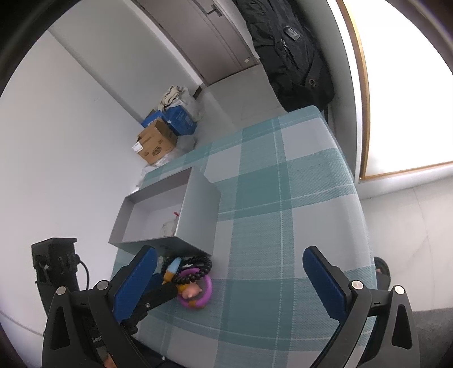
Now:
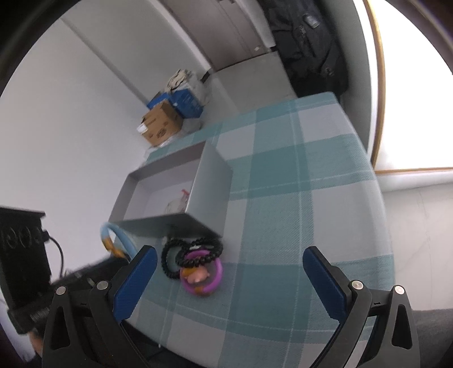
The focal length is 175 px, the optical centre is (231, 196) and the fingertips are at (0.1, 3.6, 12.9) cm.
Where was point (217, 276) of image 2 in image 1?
[207, 291]
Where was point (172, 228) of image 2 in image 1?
[167, 249]
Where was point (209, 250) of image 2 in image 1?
[199, 268]
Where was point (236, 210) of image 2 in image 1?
[224, 230]
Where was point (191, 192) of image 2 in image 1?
[180, 217]
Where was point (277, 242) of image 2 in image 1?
[261, 259]
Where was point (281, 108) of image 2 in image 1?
[265, 126]
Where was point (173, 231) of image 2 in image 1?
[168, 251]
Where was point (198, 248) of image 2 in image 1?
[190, 266]
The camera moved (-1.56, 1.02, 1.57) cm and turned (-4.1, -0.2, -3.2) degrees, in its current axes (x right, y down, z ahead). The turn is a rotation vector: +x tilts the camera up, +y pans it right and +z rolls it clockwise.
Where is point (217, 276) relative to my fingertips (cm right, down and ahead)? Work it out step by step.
Same point in image 1: (207, 291)
Lens distortion: too large to triangulate
Estimated depth ≈ 15.5 cm
Right of the camera ≈ -1.4 cm
Down from the camera ≈ 7.6 cm
From the fingertips = (right, down, depth) - fingertips = (-1.4, 7.6, 15.5) - (0.1, 3.6, 12.9) = (-1.5, 4.0, 2.6) cm
Between the fingers? no
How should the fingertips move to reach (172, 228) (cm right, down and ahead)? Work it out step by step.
Same point in image 1: (167, 249)
Lens distortion: small
Corrected for the turn = (167, 249) rotated by (4.1, 0.2, 3.2) degrees = (166, 232)
Parallax in x = 166 - 172 = -6 px, too small to triangulate
Estimated depth ≈ 18.8 cm
Right of the camera ≈ -6.6 cm
Down from the camera ≈ 3.6 cm
From the fingertips = (right, down, depth) - fingertips = (-6.6, 3.6, 18.8) - (0.1, 3.6, 12.9) = (-6.7, 0.0, 5.9) cm
Between the fingers? no
